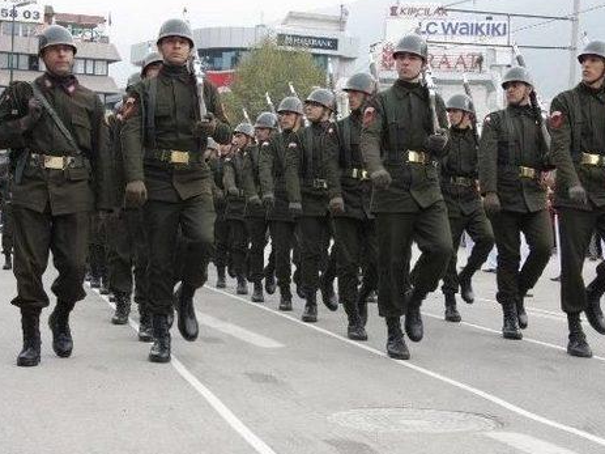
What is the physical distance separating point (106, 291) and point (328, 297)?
322cm

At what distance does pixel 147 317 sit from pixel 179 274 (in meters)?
1.31

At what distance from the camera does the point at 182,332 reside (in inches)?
390

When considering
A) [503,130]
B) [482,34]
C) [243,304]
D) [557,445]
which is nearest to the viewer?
[557,445]

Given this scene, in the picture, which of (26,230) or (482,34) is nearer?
(26,230)

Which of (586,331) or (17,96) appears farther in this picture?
(586,331)

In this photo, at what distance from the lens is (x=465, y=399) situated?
7725mm

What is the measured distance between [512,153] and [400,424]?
4987 mm

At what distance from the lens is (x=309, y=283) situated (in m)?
12.7

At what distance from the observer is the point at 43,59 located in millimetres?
8957

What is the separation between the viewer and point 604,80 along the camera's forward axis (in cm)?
983

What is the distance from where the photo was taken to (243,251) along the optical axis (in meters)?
17.0

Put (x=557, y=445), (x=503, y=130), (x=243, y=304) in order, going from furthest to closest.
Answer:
(x=243, y=304), (x=503, y=130), (x=557, y=445)

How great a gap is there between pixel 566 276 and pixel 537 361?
30.4 inches

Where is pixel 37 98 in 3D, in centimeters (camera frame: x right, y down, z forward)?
(-185, -89, 870)

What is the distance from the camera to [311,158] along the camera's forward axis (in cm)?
1338

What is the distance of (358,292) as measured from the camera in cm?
1141

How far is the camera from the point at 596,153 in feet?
32.2

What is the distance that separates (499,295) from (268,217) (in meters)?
3.97

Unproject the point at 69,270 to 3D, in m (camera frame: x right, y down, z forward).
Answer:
(-1.67, 0.31, 8.97)

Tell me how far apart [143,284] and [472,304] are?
5429 mm

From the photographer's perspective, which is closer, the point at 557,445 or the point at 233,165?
the point at 557,445

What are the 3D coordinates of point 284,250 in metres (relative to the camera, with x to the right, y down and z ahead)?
(-0.21, 0.27, 14.21)
